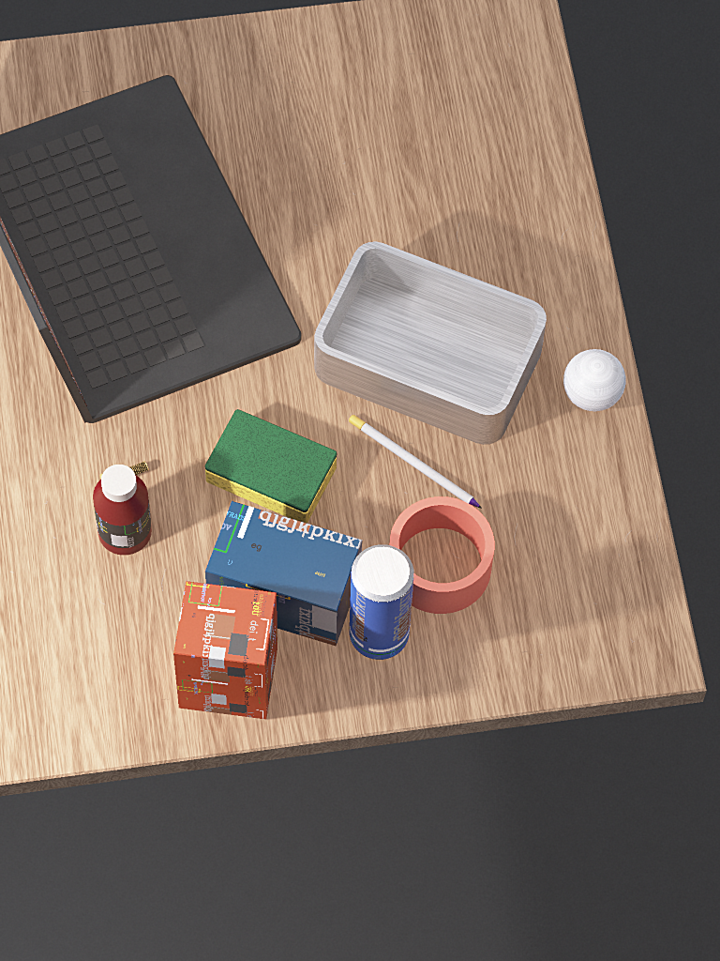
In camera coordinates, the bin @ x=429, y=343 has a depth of 278cm.
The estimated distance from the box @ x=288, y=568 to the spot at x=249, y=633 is 10cm.
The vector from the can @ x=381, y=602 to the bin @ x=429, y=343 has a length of 35cm.
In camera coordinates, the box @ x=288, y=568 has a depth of 260cm.
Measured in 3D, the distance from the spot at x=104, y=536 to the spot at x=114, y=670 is 12cm.
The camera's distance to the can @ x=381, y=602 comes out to 253cm.
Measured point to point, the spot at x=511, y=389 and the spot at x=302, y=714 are 35cm apart.
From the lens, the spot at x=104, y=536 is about 266cm away.
